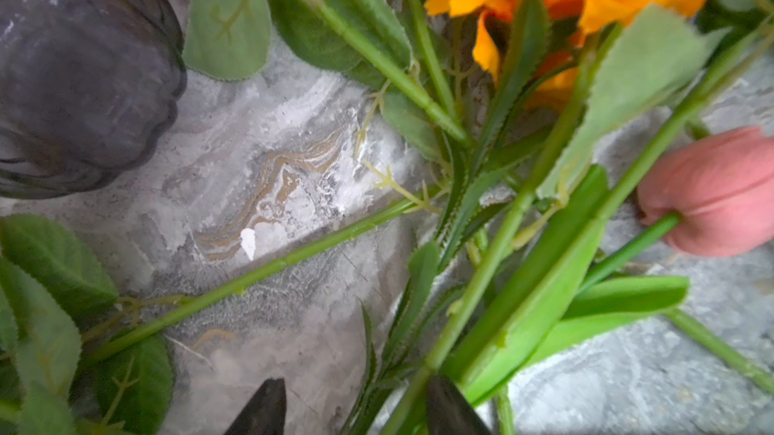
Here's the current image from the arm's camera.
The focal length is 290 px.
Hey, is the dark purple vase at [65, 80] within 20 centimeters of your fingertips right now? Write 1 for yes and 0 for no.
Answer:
1
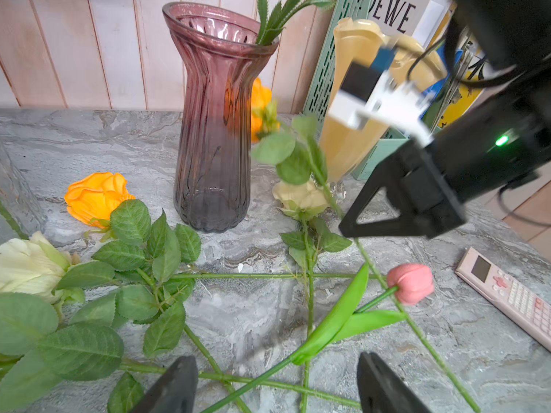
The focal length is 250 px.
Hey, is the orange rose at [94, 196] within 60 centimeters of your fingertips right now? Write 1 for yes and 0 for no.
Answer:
1
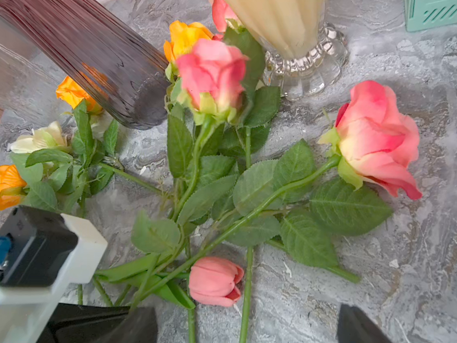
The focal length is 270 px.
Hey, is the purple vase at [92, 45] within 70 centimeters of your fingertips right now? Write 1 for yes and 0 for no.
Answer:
1
